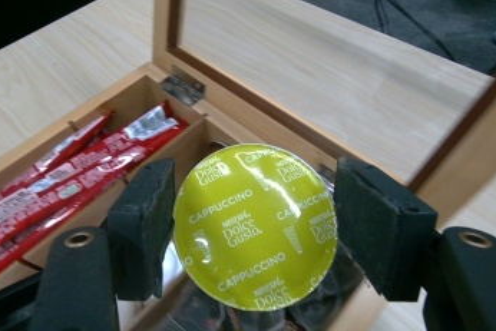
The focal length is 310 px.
The breadth of the yellow-green Cappuccino capsule is about 0.045 m.
